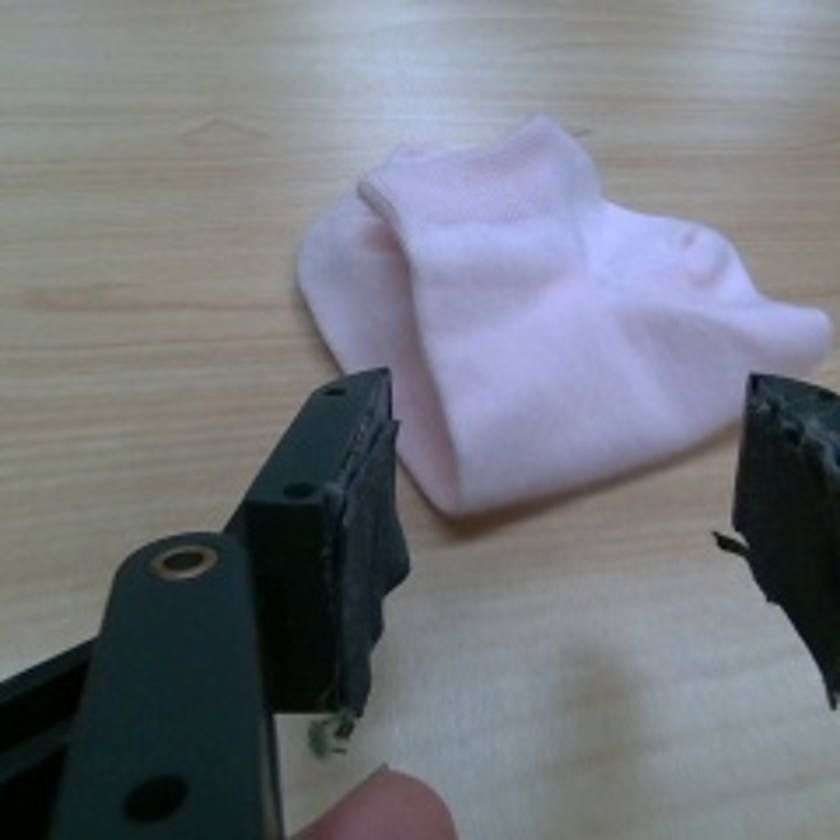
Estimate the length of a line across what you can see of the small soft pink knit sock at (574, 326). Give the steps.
Real size: about 7.3 cm
Opposite edges: (459, 151), (659, 455)
Size in pixels = sqrt((659 - 459)^2 + (455 - 151)^2) = 364 px
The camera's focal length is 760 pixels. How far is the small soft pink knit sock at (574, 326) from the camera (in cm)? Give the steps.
Depth = focal length * real size / size in pixels = 760 * 7.3 / 364 = 15.2 cm
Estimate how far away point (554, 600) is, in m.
0.13
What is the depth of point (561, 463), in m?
0.14
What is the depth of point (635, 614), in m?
0.13
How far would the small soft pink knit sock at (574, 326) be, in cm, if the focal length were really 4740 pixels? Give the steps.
Depth = focal length * real size / size in pixels = 4740 * 7.3 / 364 = 95.1 cm
